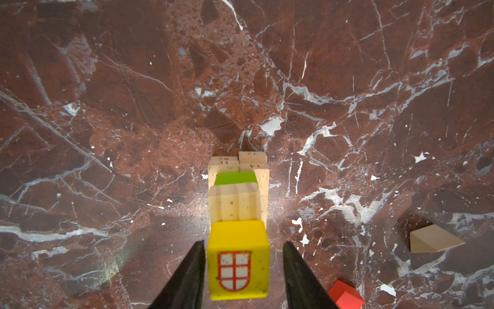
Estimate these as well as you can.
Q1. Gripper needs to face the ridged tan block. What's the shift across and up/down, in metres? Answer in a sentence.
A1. Before approaching the ridged tan block, the arm must first move 0.006 metres to the left and 0.022 metres up.

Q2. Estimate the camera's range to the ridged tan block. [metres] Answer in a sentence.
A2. The distance between the lens and the ridged tan block is 0.095 metres.

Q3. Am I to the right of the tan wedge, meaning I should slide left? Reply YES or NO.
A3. NO

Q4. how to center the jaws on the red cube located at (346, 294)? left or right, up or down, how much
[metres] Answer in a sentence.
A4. To line the gripper up with the red cube located at (346, 294), it should move 0.115 metres to the right and 0.131 metres down.

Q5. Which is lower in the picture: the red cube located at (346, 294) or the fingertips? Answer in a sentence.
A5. The red cube located at (346, 294) is lower in the picture.

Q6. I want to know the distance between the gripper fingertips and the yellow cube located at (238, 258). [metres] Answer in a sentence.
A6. Measured from the fingertips, the yellow cube located at (238, 258) is 0.017 metres away.

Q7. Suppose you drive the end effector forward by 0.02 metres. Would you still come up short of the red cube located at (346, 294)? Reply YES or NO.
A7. YES

